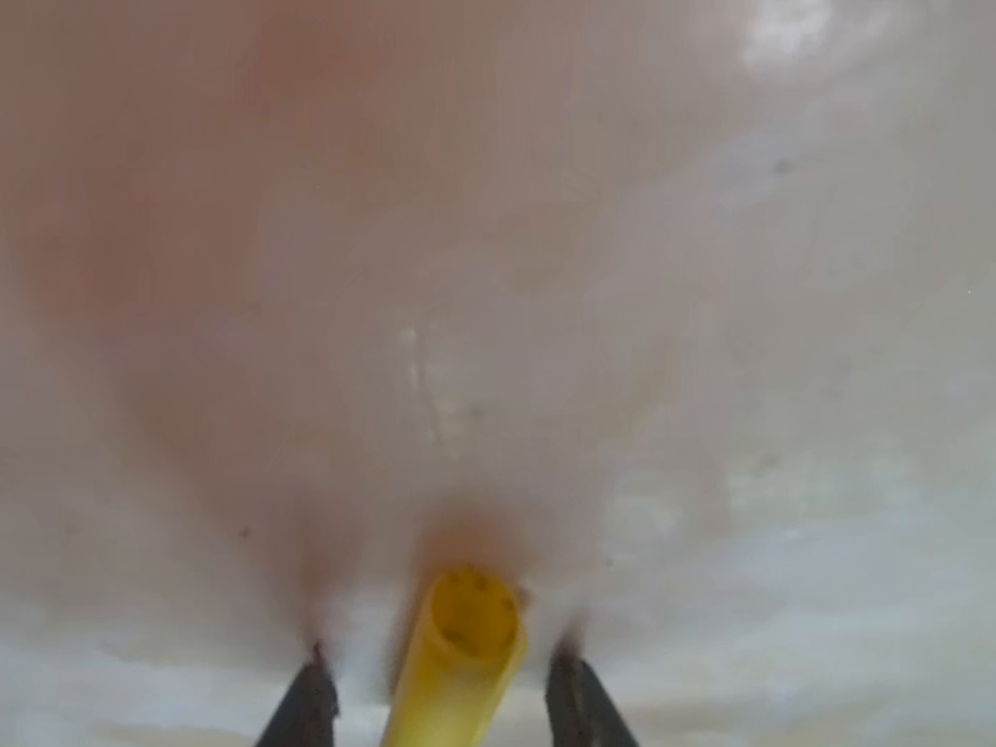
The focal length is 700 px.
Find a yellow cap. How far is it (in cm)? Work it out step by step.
Pixel: (449, 702)
Edges: (395, 668), (504, 696)
Size in the image = sqrt((504 - 395)**2 + (696 - 668)**2) = 113 px
Real size ~ 1.3 cm
Distance = focal length * real size / size in the image = 700 * 1.3 / 113 = 8.1 cm
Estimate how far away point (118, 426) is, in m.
0.07
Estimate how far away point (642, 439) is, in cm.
6.7
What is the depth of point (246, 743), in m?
0.12
